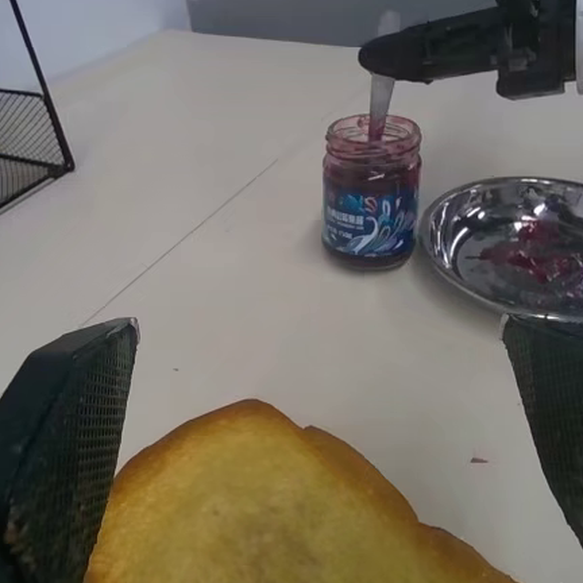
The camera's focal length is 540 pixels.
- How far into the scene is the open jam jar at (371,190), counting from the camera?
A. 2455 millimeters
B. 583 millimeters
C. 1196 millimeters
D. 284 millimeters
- D.
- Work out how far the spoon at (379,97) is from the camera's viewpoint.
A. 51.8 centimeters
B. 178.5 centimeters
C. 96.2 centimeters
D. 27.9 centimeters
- D.
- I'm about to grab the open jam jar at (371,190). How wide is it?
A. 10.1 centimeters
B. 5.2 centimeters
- B.
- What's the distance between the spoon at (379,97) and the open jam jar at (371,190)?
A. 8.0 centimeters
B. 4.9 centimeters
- B.
